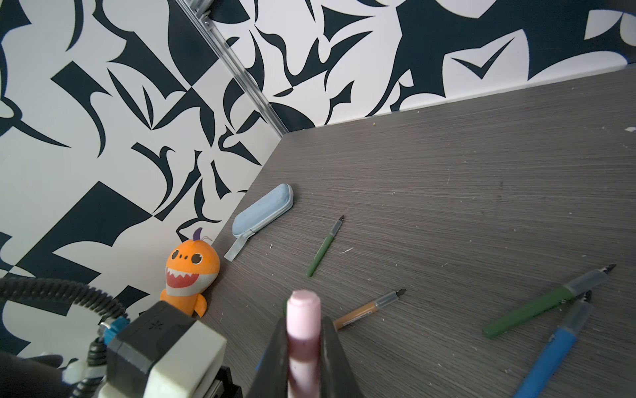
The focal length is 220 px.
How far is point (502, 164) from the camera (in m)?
0.311
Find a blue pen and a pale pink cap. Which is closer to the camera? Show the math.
Blue pen: at (564, 337), depth: about 19.1 cm
Pale pink cap: at (303, 303), depth: about 8.7 cm
Depths: 8.7 < 19.1
Closer: pale pink cap
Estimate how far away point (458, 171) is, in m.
0.342
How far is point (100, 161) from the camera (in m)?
0.516
